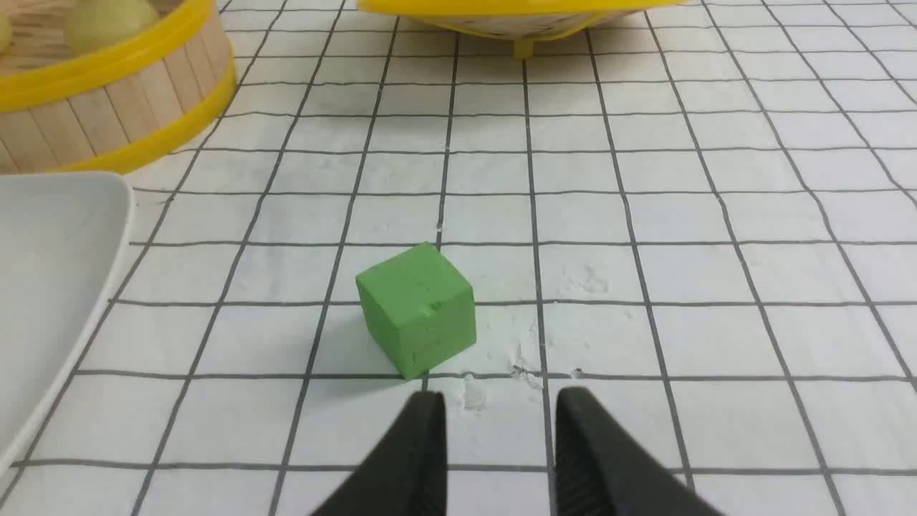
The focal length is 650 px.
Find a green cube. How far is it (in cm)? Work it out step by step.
Location: (417, 308)
Opposite edges: (389, 258), (449, 358)
Size in the image = √((449 - 389)² + (358 - 258)²) = 117 px
Real size ≈ 4.7 cm
Depth = focal length · real size / size in the image = 650 · 4.7 / 117 = 26.1 cm
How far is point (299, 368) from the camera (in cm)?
26.6
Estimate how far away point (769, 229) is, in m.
0.314
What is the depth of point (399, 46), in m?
0.466
